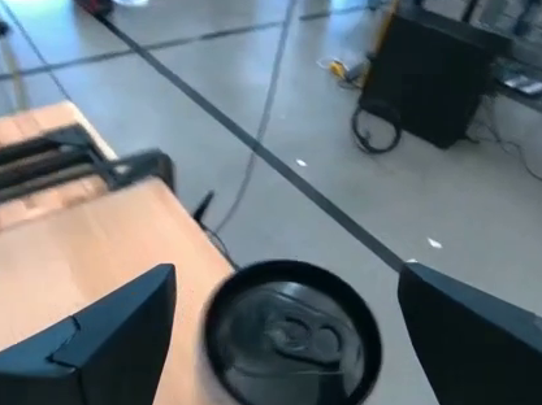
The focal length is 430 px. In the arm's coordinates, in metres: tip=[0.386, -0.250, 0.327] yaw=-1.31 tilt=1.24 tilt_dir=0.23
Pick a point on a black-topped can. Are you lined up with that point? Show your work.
Black-topped can: at (291, 348)
Where the gripper would land if lowered vertically: (279, 336)
Offset right in the picture ≈ 0.003 m
Offset up in the picture ≈ -0.004 m
Picture right, in the arm's axes = (cos(yaw), sin(yaw)) = (cos(-1.31), sin(-1.31)) = (0.258, -0.966)
Picture up, in the arm's axes = (-sin(yaw), cos(yaw)) = (0.966, 0.258)
Move = offset right × picture right + offset up × picture up = 0.003 × (0.258, -0.966) + (-0.004) × (0.966, 0.258) = (-0.003, -0.004) m
Goal = tip + move = (0.386, -0.250) + (-0.003, -0.004) = (0.383, -0.254) m
Distance to move = √((-0.003)² + (-0.004)²) = 0.005 m
Lined up (within 0.02 m)? 0.005 < 0.02, so yes
